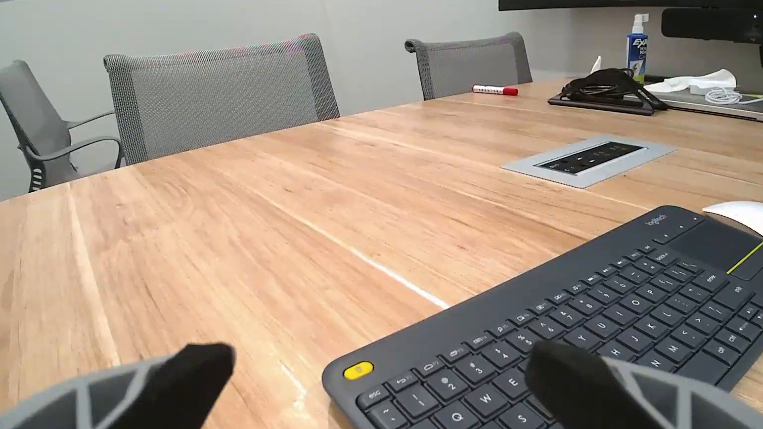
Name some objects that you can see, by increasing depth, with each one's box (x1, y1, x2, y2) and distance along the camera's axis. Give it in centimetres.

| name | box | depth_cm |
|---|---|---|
| gray mesh chair | [104, 34, 340, 164] | 89.1 |
| blue spray bottle | [626, 13, 649, 83] | 116.6 |
| gray mesh chair | [405, 32, 532, 100] | 126.7 |

